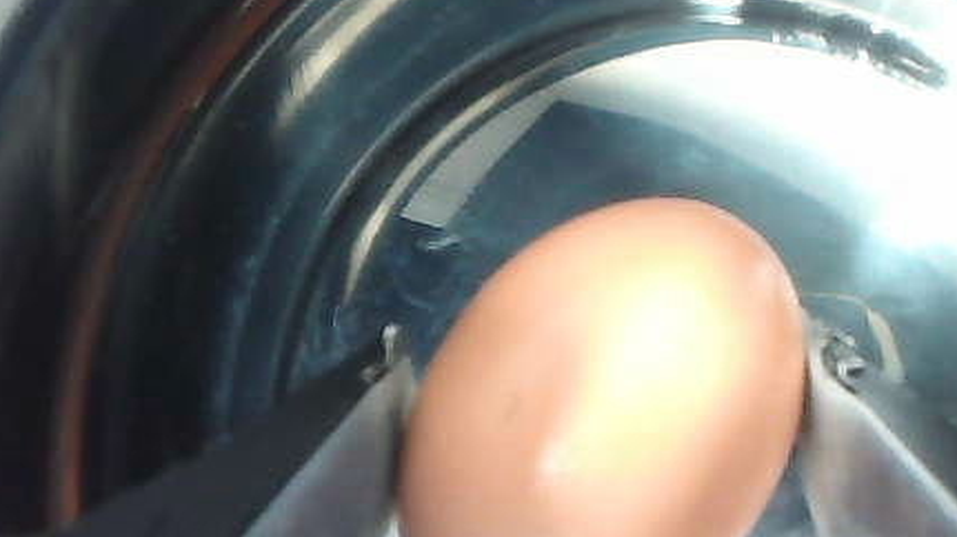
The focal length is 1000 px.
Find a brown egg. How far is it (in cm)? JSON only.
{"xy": [605, 416], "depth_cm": 10.3}
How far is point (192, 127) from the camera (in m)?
0.14
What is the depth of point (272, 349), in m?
0.16
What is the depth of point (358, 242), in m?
0.16
